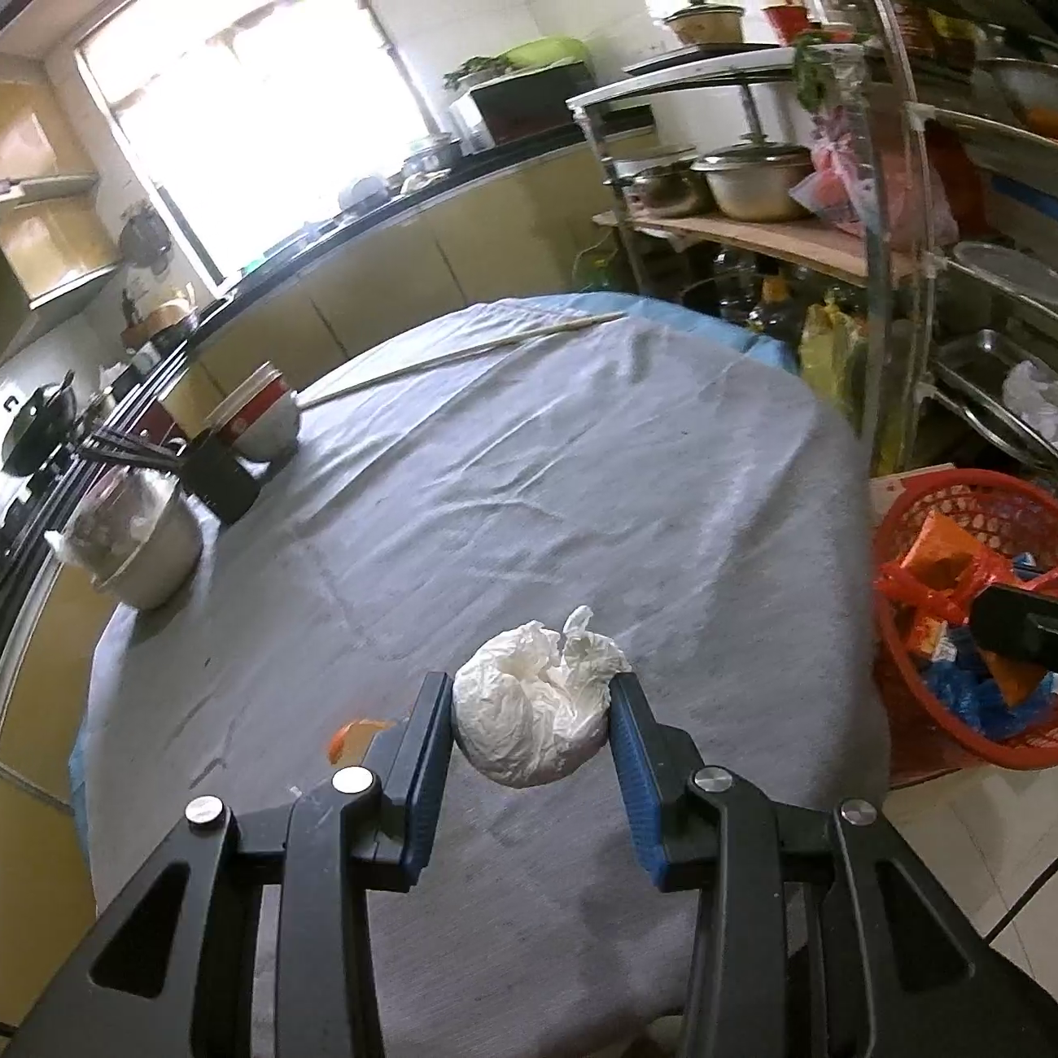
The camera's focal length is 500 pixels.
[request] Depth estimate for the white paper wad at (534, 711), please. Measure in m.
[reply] The camera is separated from the white paper wad at (534, 711) by 0.110 metres.
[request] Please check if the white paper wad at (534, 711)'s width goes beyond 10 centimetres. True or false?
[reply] False.
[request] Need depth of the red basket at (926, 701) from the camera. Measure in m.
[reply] From the lens, the red basket at (926, 701) is about 0.210 metres away.
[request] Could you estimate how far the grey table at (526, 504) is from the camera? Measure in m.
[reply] The z-distance from the camera to the grey table at (526, 504) is 0.356 metres.
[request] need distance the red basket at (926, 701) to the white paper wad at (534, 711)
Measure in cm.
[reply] The red basket at (926, 701) and the white paper wad at (534, 711) are 25.3 centimetres apart.
